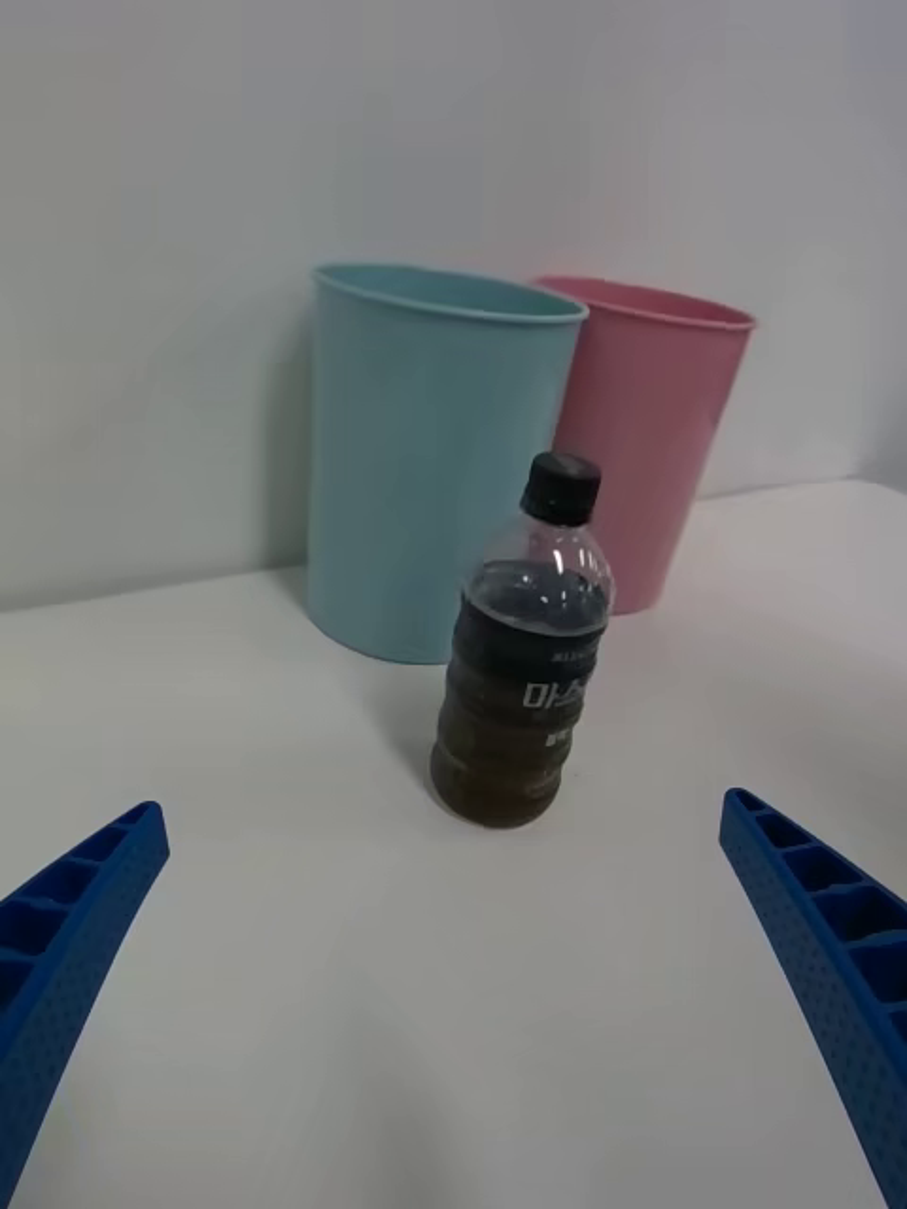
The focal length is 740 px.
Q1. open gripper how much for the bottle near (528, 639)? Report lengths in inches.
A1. My estimate is 2.4 in.

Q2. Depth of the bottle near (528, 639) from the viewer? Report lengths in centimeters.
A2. It's about 31.4 cm away.

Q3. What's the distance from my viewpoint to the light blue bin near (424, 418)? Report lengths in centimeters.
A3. The light blue bin near (424, 418) sits about 40.1 cm away.

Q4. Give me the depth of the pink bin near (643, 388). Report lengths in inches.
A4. It's 18.9 in away.

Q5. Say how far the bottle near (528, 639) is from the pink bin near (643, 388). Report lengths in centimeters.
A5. Close to 24.5 cm.

